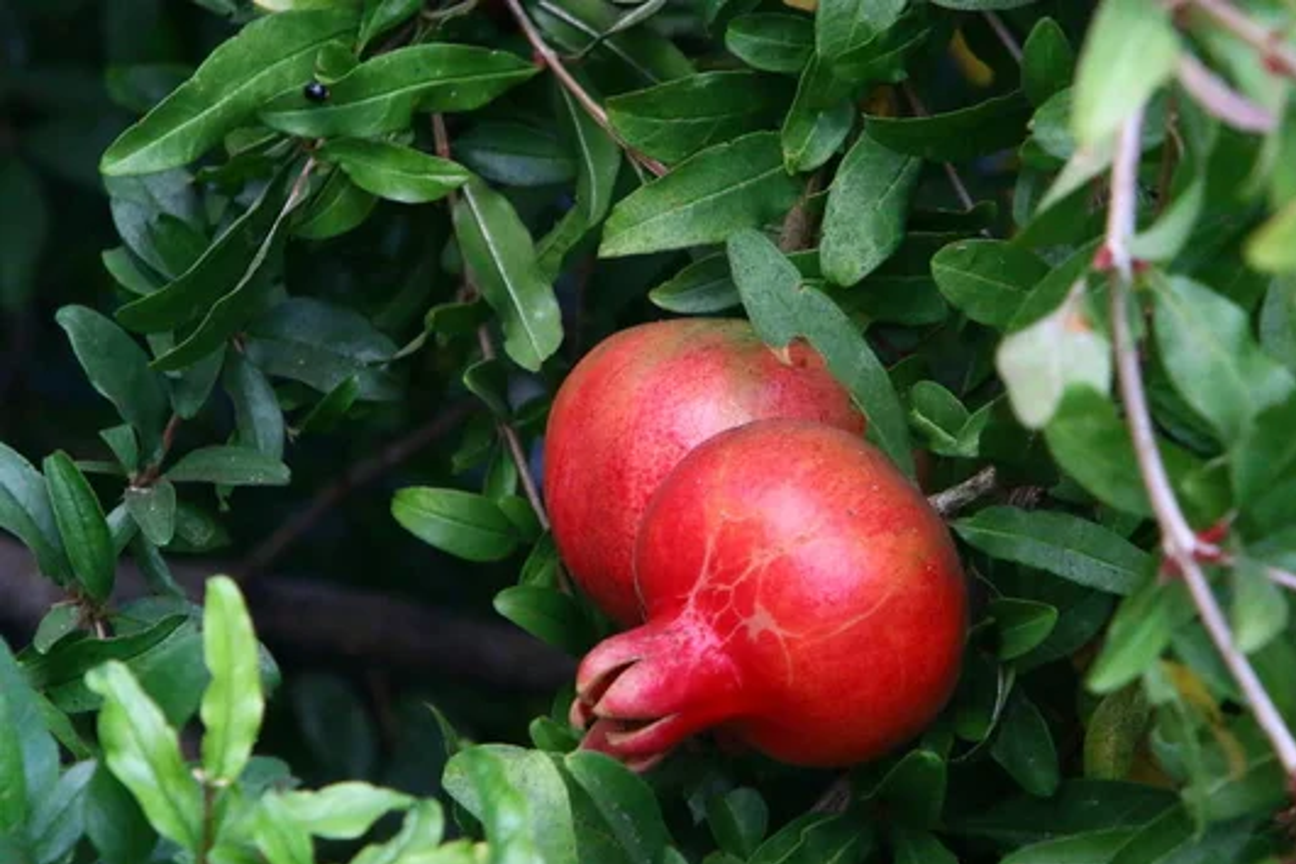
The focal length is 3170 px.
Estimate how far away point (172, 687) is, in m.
0.678
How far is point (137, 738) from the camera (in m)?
0.644
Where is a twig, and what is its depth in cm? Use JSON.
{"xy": [1167, 499], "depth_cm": 61.7}
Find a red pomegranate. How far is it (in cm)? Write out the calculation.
Location: (784, 606)
Opposite edges: (579, 723), (936, 518)
Size in the image = √((936 - 579)² + (723 - 518)²) = 412 px
True size ≈ 9.2 cm
Depth = focal length · true size / size in the image = 3170 · 9.2 / 412 = 70.8 cm
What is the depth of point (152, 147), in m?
0.791
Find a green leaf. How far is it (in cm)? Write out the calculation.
Location: (401, 91)
Opposite edges: (264, 123), (528, 62)
Size in the image = √((528 - 264)² + (123 - 62)²) = 271 px
True size ≈ 6.9 cm
Depth = focal length · true size / size in the image = 3170 · 6.9 / 271 = 80.7 cm
